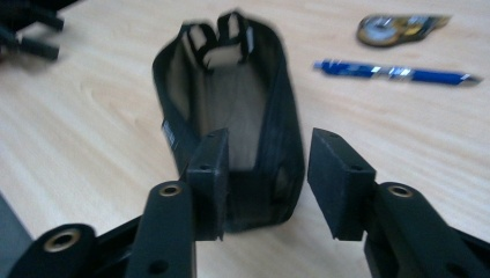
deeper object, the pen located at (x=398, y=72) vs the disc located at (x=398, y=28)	The disc.
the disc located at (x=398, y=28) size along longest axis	3.2 inches.
